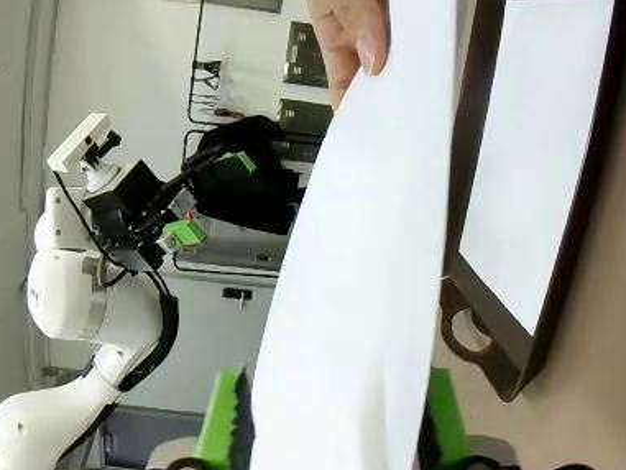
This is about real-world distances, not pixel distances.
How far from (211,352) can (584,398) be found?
4.269 metres

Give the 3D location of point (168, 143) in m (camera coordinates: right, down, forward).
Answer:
(-1.018, -0.637, 4.058)

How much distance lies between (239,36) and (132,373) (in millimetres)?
3445

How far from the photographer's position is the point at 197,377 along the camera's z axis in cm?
454.5

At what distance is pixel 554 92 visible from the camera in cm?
49.3

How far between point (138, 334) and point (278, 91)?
344.3 centimetres

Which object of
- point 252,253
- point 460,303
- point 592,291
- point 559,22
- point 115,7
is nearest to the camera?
point 592,291

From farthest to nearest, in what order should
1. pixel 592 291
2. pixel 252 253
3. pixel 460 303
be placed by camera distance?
pixel 252 253 → pixel 460 303 → pixel 592 291

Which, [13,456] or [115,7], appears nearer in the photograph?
[13,456]

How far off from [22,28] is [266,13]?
1660mm

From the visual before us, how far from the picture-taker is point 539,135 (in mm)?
518

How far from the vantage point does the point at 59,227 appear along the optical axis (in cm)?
60.2

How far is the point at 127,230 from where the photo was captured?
0.572 metres

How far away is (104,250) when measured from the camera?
60.2 cm

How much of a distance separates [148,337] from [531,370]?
453mm

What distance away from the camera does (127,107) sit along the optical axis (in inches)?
156.70

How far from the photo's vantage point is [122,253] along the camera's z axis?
58.6 centimetres

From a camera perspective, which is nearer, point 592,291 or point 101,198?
point 592,291

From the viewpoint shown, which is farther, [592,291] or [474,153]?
[474,153]

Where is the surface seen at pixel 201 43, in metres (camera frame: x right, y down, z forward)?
(-0.761, -1.291, 3.830)

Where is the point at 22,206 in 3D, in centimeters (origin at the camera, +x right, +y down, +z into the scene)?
(-202.6, -19.3, 379.4)

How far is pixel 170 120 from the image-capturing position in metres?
4.007

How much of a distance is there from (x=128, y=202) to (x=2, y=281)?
11.421 ft
